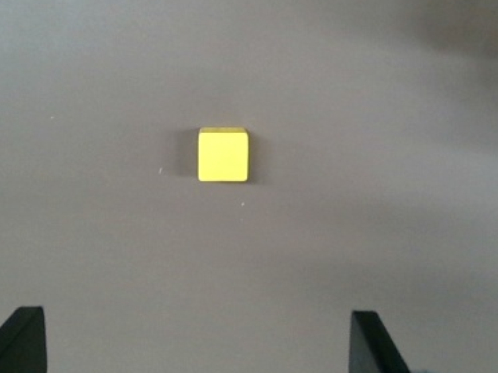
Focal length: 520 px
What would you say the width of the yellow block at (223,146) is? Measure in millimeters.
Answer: Around 50 mm
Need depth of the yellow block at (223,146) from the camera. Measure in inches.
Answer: Around 20.5 in
